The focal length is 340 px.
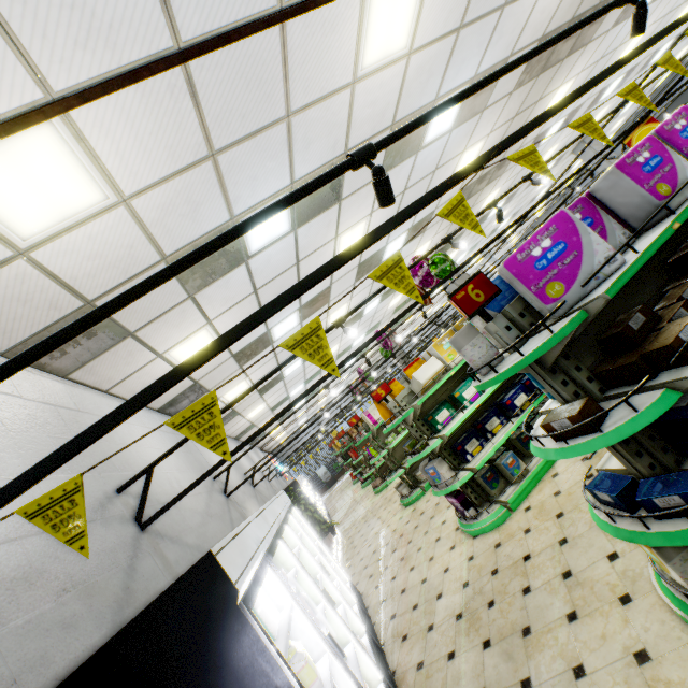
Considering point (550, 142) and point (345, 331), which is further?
point (550, 142)

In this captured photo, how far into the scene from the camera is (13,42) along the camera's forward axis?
1864 millimetres

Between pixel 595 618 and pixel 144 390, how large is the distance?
355 cm

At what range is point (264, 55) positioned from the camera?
285cm

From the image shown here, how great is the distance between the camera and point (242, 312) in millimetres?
5984

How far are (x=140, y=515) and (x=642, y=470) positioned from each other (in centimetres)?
417

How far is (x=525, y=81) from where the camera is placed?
264 inches

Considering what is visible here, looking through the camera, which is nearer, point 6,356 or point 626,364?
point 626,364

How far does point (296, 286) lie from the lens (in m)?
1.61

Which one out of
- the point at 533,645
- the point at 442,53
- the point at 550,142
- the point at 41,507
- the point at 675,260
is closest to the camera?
the point at 41,507

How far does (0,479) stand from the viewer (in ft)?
7.54

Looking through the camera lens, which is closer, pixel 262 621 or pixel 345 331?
pixel 262 621

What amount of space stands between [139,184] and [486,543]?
18.6 feet

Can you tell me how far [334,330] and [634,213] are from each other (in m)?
9.24

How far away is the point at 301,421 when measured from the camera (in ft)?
80.7

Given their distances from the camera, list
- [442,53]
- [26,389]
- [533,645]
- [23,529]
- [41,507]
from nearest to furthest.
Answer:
[41,507]
[23,529]
[533,645]
[26,389]
[442,53]

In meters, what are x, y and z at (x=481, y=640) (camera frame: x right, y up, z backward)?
(1.31, -2.82, -3.28)

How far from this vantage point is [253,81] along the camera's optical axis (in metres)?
2.95

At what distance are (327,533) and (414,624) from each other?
7589 mm

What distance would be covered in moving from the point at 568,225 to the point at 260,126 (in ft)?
9.42

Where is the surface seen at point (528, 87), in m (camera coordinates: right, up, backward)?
(3.77, 5.25, -7.04)

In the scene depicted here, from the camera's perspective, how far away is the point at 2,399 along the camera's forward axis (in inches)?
114

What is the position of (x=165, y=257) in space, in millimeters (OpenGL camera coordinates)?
(-1974, 954, -3793)
